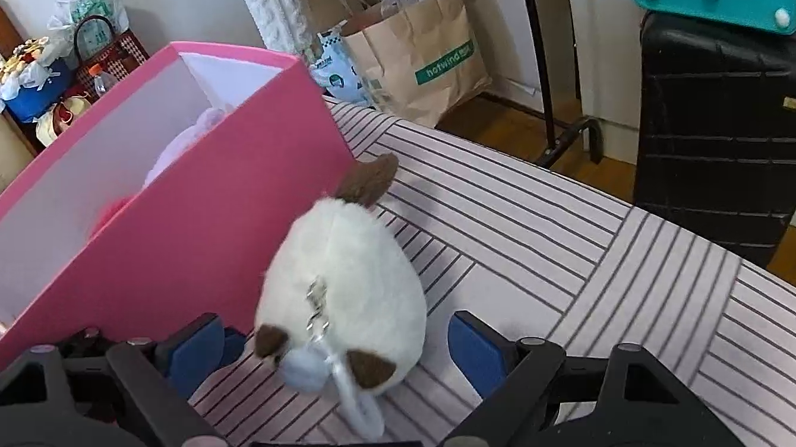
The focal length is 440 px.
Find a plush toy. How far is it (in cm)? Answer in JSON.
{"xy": [340, 311], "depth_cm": 15.4}
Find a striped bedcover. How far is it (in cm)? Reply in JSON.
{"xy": [502, 238], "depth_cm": 21.4}
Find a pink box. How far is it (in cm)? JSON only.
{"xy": [192, 244], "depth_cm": 19.3}
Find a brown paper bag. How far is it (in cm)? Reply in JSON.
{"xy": [420, 65], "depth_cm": 95.7}
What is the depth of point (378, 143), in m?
0.303
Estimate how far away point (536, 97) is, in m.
1.092
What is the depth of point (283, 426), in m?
0.192
